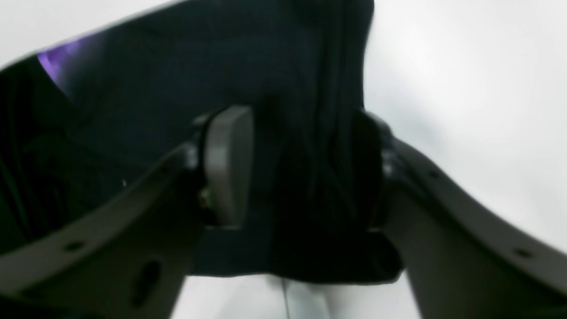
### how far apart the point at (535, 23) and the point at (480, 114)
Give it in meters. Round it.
around 0.06 m

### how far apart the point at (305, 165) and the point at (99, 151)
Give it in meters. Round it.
around 0.15 m

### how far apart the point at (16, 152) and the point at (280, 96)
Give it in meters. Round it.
around 0.21 m

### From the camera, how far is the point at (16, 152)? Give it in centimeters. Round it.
around 22 cm

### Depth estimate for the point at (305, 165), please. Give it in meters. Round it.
around 0.17 m

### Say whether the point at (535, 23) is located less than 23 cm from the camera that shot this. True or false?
true

